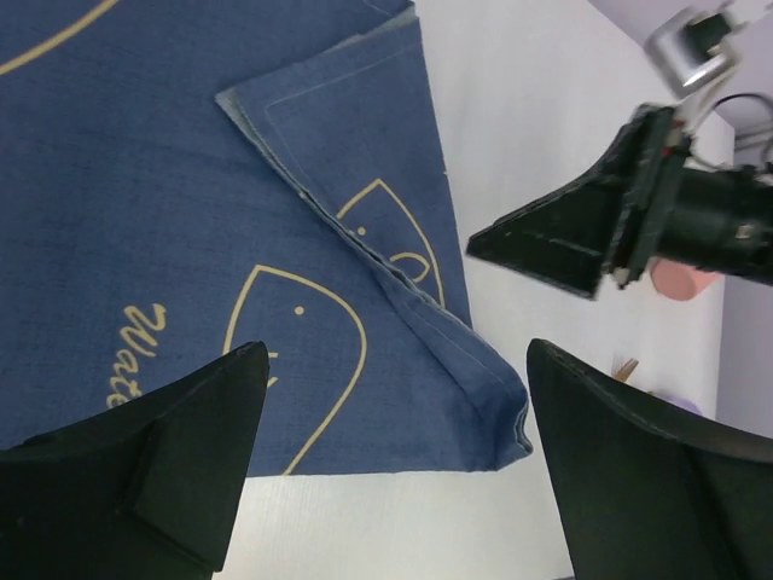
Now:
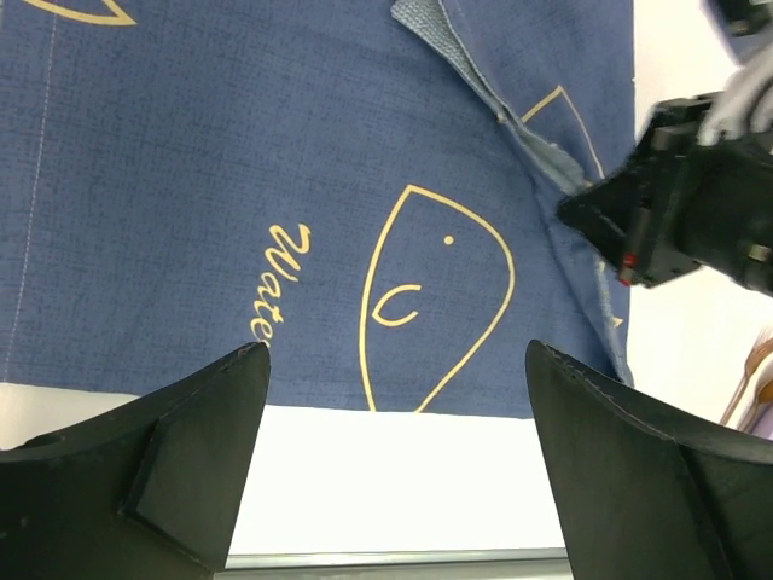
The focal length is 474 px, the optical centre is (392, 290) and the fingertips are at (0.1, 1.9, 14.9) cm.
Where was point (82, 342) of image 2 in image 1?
out of view
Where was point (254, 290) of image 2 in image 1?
[110, 368]
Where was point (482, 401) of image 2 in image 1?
[349, 459]
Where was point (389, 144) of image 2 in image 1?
[236, 232]
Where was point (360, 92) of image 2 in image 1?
[206, 191]
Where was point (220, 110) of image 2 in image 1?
[73, 209]
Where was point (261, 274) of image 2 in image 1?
[117, 352]
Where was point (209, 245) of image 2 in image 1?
[63, 328]
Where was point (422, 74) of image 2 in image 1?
[261, 174]
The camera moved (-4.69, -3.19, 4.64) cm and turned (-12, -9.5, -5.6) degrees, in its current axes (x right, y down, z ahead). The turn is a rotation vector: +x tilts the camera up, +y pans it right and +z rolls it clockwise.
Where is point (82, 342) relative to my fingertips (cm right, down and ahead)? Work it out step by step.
In image 1: out of view, so can't triangulate
Estimated depth ≈ 25.2 cm
Right of the camera ≈ -16.7 cm
Down from the camera ≈ 2.8 cm
Offset = (right, down, depth) - fingertips = (-16.7, 2.8, 25.2) - (0.1, 1.9, 14.9) = (-16.8, 0.9, 10.3) cm
If I closed now, would that point be between the fingertips? no
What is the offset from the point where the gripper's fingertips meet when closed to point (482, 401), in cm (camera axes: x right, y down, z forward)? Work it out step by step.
In image 1: (349, 459)
Lens distortion: small
Corrected for the turn = (349, 459) rotated by (12, 9.5, 5.6) degrees = (417, 352)
Disparity in x = 417 - 482 = -65 px
Pixels from centre = 417 - 392 = 25 px
Depth = (focal length * move right - pixels from centre * move ahead) / disparity = (474 * (-4.69) - 25 * 4.64) / (-65) = (-2223.06 - 116) / (-65) = -2339.06 / (-65) = 36.0 cm
Right of the camera = (x - centre x) * depth / focal length = (482 - 392) * 36.0 / 474 = 6.8 cm
Down from the camera = (y - centre y) * depth / focal length = (401 - 290) * 36.0 / 474 = 8.4 cm
Offset = (right, down, depth) - fingertips = (6.8, 8.4, 36.0) - (0.1, 1.9, 14.9) = (6.7, 6.5, 21.1) cm
If I closed now, would that point be between the fingertips? no
